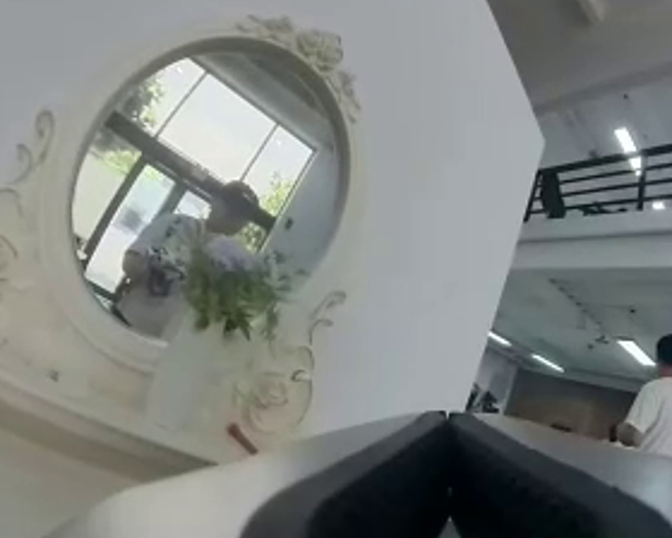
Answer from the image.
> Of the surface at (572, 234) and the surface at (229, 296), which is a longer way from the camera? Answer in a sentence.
Between the surface at (572, 234) and the surface at (229, 296), the greater distance from the camera belongs to the surface at (572, 234).
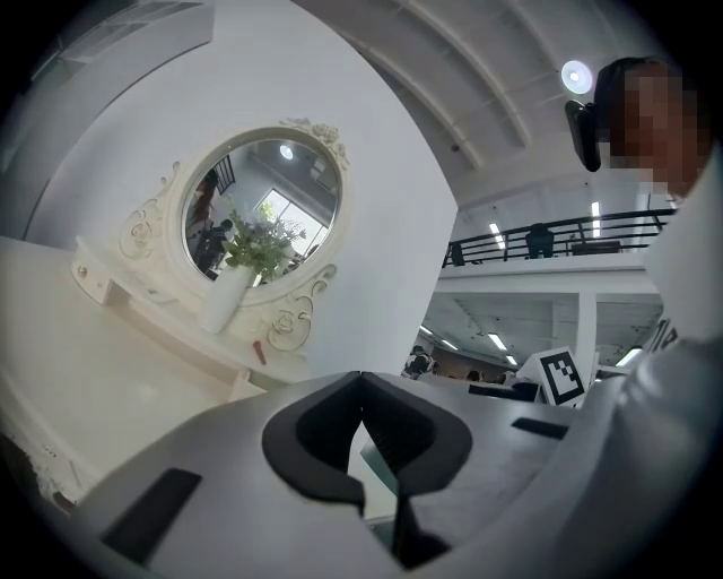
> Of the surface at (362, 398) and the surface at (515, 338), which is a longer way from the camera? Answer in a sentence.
Between the surface at (362, 398) and the surface at (515, 338), the greater distance from the camera belongs to the surface at (515, 338).
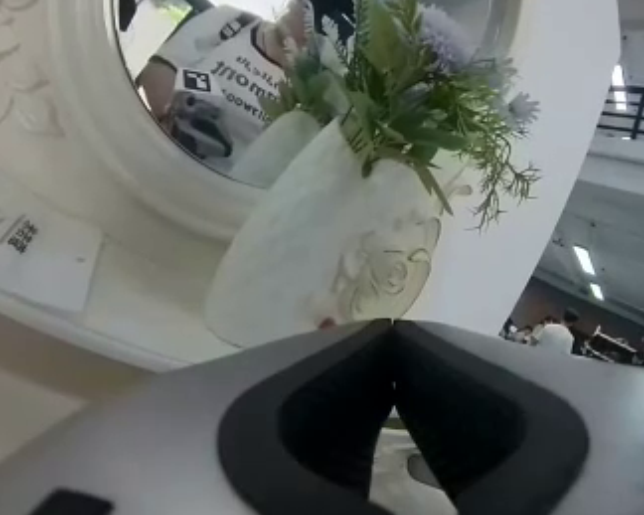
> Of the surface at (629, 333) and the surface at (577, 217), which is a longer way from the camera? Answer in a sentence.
Between the surface at (629, 333) and the surface at (577, 217), the greater distance from the camera belongs to the surface at (629, 333).
